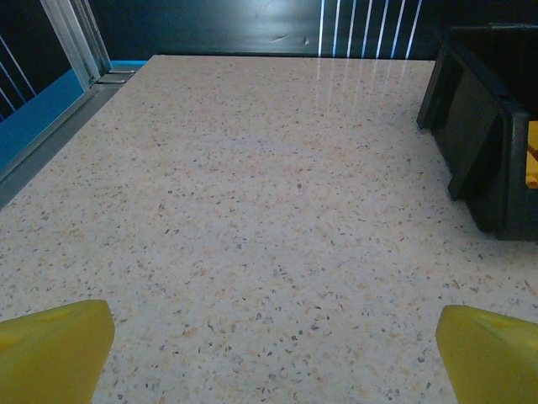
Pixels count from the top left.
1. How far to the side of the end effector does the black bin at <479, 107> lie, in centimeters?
12.8 centimeters right.
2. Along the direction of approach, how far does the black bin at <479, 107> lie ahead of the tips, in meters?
0.142 meters.
